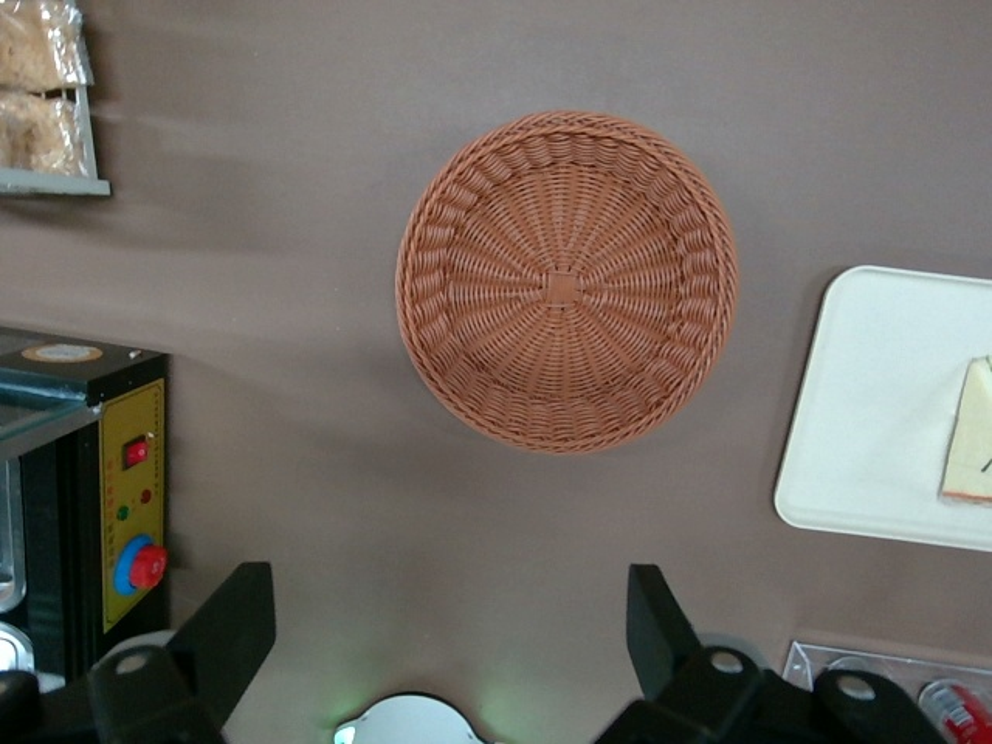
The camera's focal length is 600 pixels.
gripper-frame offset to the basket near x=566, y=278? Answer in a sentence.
The TCP reaches the basket near x=566, y=278 after a tool-frame translation of 0.075 meters right, 0.080 meters up and 0.408 meters forward.
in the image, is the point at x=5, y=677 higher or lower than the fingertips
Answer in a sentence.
In the image, the point at x=5, y=677 appears lower than the fingertips.
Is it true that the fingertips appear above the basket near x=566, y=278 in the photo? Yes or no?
No.
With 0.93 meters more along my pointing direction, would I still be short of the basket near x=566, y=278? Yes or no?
no
